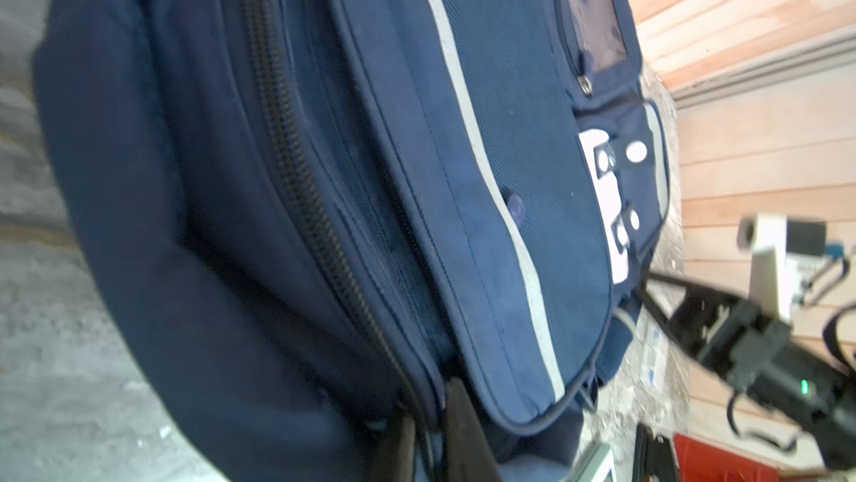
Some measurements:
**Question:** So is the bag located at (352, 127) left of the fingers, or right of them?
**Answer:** Left.

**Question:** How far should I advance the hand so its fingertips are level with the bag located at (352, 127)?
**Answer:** Around 3.6 centimetres.

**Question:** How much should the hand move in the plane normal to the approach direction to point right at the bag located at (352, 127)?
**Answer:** Left: 2.2 centimetres, then up: 6.6 centimetres.

